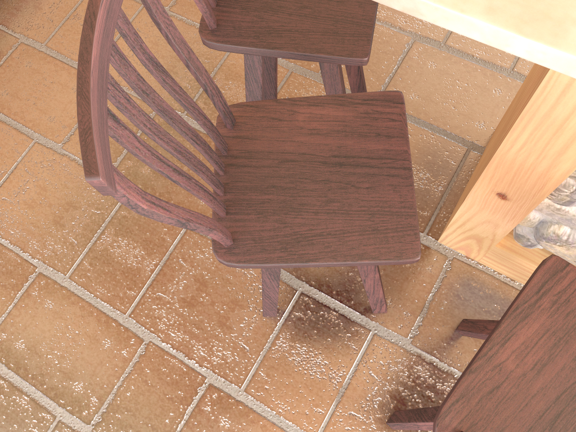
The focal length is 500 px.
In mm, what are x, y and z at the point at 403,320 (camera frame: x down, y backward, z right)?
(373, -1772, 411)

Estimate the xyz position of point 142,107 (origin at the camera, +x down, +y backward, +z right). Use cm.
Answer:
(-47, -218, -64)

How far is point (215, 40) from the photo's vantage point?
121cm

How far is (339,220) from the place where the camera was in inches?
40.2

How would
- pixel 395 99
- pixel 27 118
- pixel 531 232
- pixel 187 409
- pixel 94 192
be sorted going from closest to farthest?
pixel 395 99 → pixel 531 232 → pixel 187 409 → pixel 94 192 → pixel 27 118

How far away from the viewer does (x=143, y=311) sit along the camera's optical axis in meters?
1.87

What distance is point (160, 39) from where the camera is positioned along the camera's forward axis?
7.54ft

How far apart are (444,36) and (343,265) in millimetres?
1553

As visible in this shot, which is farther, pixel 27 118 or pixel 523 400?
pixel 27 118

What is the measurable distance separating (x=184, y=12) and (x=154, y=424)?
1.79 m

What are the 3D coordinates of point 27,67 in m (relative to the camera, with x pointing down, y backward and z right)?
(-0.69, -2.32, -1.21)

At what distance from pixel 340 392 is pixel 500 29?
1.35 m

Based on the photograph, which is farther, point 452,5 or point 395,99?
point 395,99

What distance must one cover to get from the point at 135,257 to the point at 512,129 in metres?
1.43

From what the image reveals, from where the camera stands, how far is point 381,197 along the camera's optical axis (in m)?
1.03

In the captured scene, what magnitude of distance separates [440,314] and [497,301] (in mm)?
207

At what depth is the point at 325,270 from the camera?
1.86 m

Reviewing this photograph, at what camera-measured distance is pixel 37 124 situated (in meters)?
2.20

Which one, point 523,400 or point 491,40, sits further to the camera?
point 523,400

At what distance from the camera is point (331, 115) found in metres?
1.11

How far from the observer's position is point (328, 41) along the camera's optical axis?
3.85ft

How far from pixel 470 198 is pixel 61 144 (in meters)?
1.69

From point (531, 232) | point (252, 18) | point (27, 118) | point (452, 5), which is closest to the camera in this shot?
point (452, 5)
